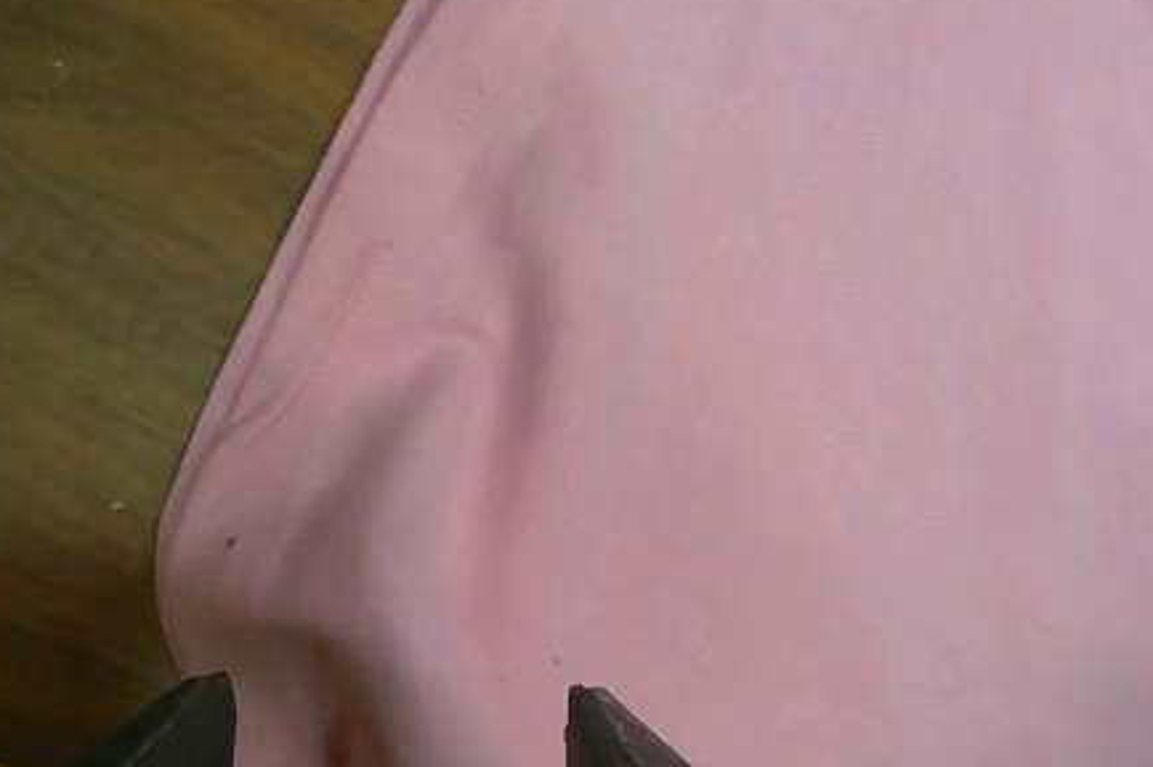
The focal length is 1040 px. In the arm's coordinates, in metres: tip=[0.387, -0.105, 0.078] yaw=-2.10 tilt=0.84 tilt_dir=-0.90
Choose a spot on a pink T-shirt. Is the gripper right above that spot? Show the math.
Pink T-shirt: pixel (763, 341)
Where the gripper would land: (288, 640)
Error right in the image ~ 0.113 m
Error up in the image ~ 0.065 m
Image right, in the arm's axes = (cos(yaw), sin(yaw)) = (cos(-2.10), sin(-2.10)) = (-0.505, -0.863)
Image up, in the arm's axes = (-sin(yaw), cos(yaw)) = (0.863, -0.505)
Move = error right * image right + error up * image up = 0.113 * (-0.505, -0.863) + 0.065 * (0.863, -0.505) = (-0.001, -0.130) m
Goal = tip + move = (0.387, -0.105) + (-0.001, -0.130) = (0.386, -0.235) m
Length of the move = sqrt((-0.001)**2 + (-0.130)**2) = 0.130 m
Lined up (within 0.02 m)? 0.130 >= 0.02, so no
